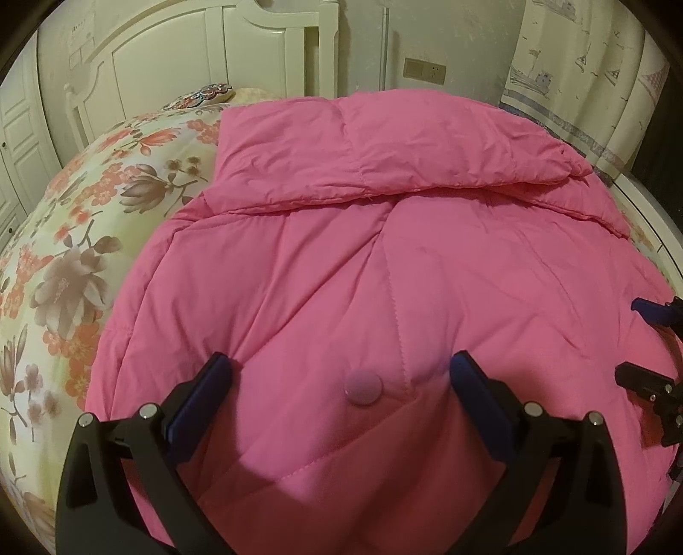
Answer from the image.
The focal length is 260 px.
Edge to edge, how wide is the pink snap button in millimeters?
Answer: 14 millimetres
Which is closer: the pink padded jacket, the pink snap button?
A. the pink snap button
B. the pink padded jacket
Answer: A
